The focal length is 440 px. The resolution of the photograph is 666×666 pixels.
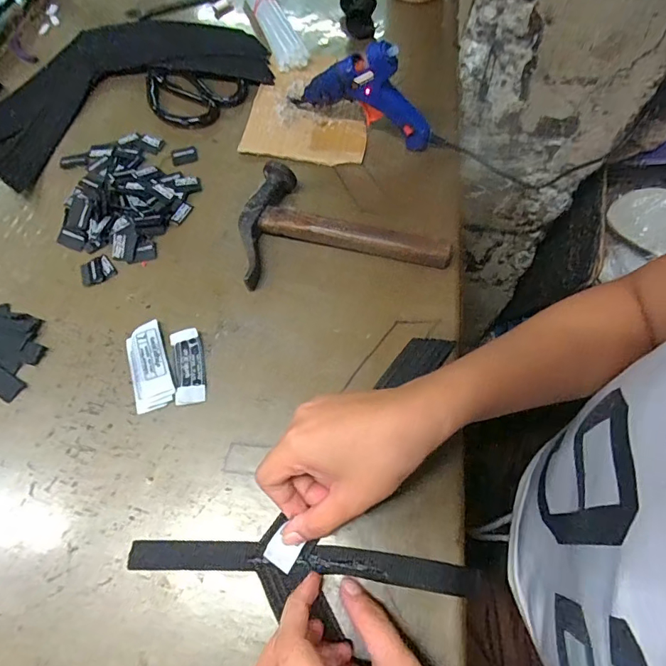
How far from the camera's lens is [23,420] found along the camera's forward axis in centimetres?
33.8

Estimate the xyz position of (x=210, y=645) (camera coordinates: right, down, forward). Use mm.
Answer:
(-73, 186, 281)

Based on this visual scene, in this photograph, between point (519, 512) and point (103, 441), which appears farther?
point (519, 512)

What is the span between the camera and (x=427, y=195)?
42.0 centimetres

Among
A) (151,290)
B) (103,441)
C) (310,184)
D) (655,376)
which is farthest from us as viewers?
(310,184)

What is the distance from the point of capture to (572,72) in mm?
431

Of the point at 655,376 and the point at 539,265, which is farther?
the point at 539,265

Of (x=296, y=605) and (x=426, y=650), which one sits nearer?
(x=296, y=605)

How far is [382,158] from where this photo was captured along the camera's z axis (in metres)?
0.441

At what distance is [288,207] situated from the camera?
392 millimetres

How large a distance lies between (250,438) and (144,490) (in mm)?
77

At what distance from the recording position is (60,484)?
1.047ft

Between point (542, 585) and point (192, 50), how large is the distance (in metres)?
0.636

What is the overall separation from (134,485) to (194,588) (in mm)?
79

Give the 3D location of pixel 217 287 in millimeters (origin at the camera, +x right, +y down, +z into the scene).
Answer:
(-100, -41, 384)

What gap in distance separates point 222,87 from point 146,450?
396 millimetres

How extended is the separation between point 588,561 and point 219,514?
23.3 centimetres

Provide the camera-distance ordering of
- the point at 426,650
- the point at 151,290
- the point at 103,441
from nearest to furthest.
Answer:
the point at 426,650 → the point at 103,441 → the point at 151,290

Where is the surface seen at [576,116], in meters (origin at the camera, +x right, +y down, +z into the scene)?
(0.284, -0.252, 0.475)

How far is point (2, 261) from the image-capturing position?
0.395 m

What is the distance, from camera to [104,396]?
1.130 feet

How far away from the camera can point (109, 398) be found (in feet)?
1.127

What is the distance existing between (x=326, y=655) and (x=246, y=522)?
9.0 centimetres
